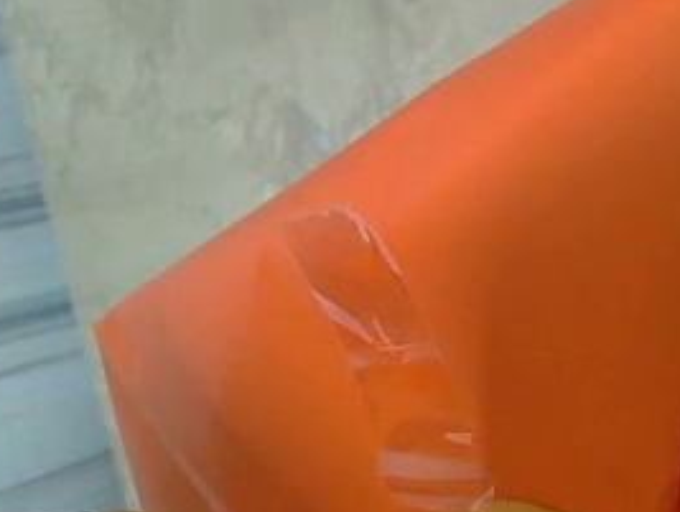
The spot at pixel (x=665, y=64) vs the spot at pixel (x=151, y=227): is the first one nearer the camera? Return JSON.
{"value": true}
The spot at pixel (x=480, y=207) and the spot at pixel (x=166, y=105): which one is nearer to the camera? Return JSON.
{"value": "spot at pixel (x=480, y=207)"}
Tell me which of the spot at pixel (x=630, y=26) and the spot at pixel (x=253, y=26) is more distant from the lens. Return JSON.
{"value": "spot at pixel (x=253, y=26)"}
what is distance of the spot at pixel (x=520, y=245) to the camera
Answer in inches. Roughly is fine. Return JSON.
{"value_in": 3}
